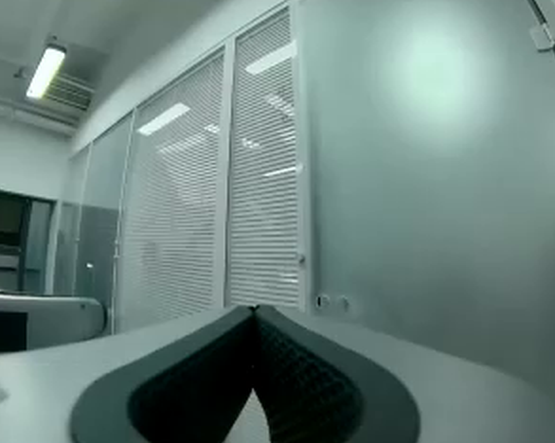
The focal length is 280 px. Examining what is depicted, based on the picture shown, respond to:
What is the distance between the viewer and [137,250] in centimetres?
171.1

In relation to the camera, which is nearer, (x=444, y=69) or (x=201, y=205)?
(x=444, y=69)

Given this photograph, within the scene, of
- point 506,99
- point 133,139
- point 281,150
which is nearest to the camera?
point 506,99

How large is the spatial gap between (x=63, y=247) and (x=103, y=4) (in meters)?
2.725

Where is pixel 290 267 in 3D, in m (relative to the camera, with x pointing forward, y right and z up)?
(1.011, 0.047, -0.163)

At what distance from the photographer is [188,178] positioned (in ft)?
4.704

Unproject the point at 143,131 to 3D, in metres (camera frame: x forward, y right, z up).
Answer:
(1.847, -0.966, 0.624)

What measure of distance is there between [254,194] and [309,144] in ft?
1.003

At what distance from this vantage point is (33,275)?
3185 mm

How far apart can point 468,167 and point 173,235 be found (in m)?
1.345

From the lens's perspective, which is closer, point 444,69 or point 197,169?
point 444,69

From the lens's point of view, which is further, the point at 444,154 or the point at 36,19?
the point at 36,19

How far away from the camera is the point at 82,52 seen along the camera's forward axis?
2.659 metres

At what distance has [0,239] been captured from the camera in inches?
113.70

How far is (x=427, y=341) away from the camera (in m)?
0.720

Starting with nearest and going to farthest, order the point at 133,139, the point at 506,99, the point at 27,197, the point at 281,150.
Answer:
the point at 506,99, the point at 281,150, the point at 133,139, the point at 27,197

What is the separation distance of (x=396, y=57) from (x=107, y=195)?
2273mm

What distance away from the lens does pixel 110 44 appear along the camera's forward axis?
8.646 ft

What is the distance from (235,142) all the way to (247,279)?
23.40 inches

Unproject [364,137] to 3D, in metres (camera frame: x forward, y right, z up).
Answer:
(0.864, 0.280, 0.262)

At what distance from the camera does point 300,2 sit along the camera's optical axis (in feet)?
3.408

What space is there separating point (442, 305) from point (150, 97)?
6.871ft

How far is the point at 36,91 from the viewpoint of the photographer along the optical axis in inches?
87.10
